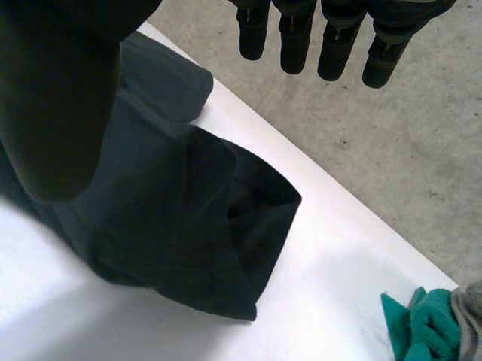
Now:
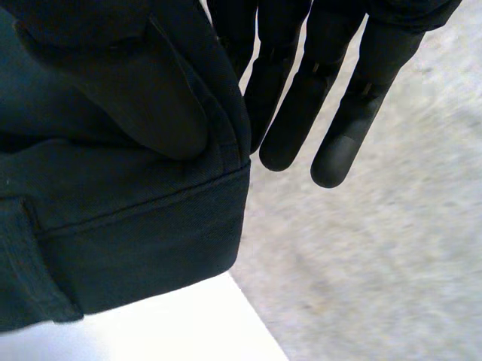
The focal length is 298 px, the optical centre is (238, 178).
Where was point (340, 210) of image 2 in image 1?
[457, 82]
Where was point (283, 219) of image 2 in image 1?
[389, 110]
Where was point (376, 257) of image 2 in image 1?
out of view
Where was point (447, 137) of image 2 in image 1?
out of view
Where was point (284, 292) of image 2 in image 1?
[404, 185]
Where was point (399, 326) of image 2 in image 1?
out of view
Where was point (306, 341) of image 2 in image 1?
[439, 229]
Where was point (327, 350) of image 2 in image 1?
[465, 232]
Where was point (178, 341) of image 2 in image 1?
[328, 226]
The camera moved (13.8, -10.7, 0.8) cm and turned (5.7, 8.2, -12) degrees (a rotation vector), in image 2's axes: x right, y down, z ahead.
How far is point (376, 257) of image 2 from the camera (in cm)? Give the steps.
Same point in image 1: out of view, so can't triangulate
Depth ~ 57.2 cm
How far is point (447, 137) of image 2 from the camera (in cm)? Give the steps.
Same point in image 1: out of view, so can't triangulate
Depth ~ 53.1 cm
